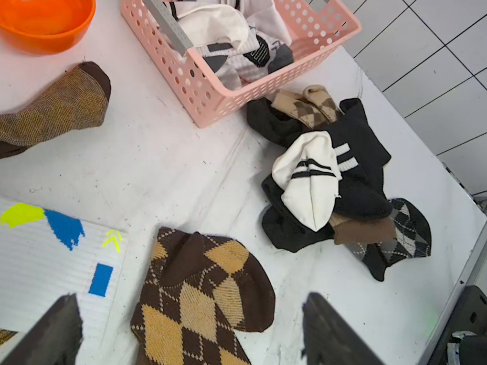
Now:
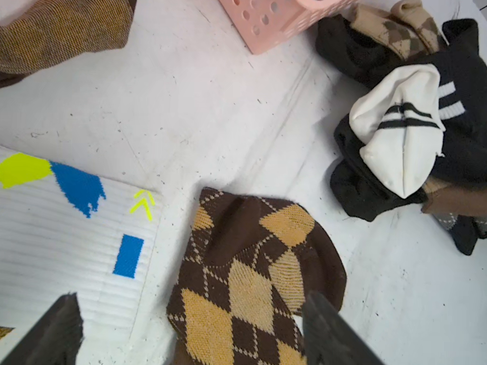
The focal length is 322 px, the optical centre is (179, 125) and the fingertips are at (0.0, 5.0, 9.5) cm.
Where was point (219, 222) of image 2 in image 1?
[171, 252]
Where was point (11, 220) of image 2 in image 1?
[14, 250]
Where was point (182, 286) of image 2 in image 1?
[142, 302]
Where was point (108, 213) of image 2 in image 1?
[86, 247]
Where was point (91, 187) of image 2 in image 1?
[74, 227]
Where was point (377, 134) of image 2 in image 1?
[291, 183]
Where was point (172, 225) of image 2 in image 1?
[136, 258]
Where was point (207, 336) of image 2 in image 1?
[162, 341]
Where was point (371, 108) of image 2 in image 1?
[286, 164]
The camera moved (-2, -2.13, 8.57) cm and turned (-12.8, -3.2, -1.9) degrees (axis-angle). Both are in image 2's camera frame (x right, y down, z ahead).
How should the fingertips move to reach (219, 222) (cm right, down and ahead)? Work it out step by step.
Match in image 1: (171, 252)
Lens distortion: small
With the camera's turn undone = (171, 252) rotated by (12.8, 3.2, 1.9) degrees = (186, 174)
Shift in y = 174 - 222 = -48 px
Pixels from centre = 174 - 125 = 49 px
Depth = (focal length · move down - pixels from centre · move ahead) / shift = (322 · (-2.13) - 49 · 8.57) / (-48) = (-685.86 - 419.93) / (-48) = -1105.79 / (-48) = 23.0 cm
Right of the camera ≈ 2.9 cm
Down from the camera ≈ 6.5 cm
Offset = (right, down, depth) - fingertips = (2.9, 6.5, 23.0) - (0.0, 5.0, 9.5) = (2.9, 1.5, 13.5) cm
Between the fingers? no
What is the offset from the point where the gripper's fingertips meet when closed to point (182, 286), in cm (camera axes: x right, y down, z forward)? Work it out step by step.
Match in image 1: (142, 302)
Lens distortion: small
With the camera's turn undone = (142, 302) rotated by (12.8, 3.2, 1.9) degrees = (158, 216)
Shift in y = 216 - 286 = -70 px
Pixels from centre = 216 - 125 = 91 px
Depth = (focal length · move down - pixels from centre · move ahead) / shift = (322 · (-2.13) - 91 · 8.57) / (-70) = (-685.86 - 779.87) / (-70) = -1465.73 / (-70) = 20.9 cm
Right of the camera ≈ 0.2 cm
Down from the camera ≈ 9.8 cm
Offset = (right, down, depth) - fingertips = (0.2, 9.8, 20.9) - (0.0, 5.0, 9.5) = (0.2, 4.8, 11.4) cm
Between the fingers? no
